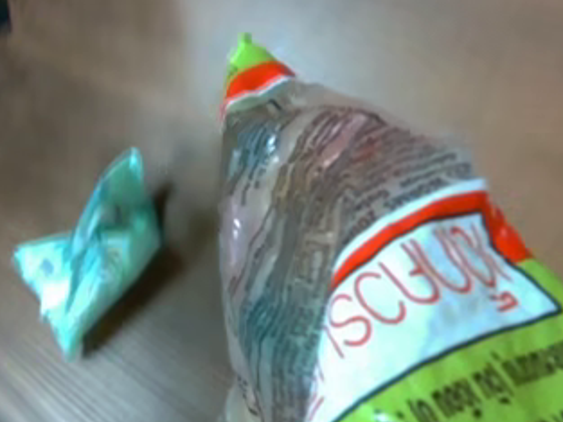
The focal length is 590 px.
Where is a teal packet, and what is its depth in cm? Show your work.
Position in the image: (81, 266)
Endpoints: (39, 310), (153, 208)
Span in the image = sqrt((153 - 39)**2 + (310 - 208)**2) = 153 px
True span ~ 10.0 cm
Distance = focal length * true span / span in the image = 590 * 10.0 / 153 = 38.6 cm
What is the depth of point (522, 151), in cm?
29.3
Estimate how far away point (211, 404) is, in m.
0.353
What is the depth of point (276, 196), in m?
0.096
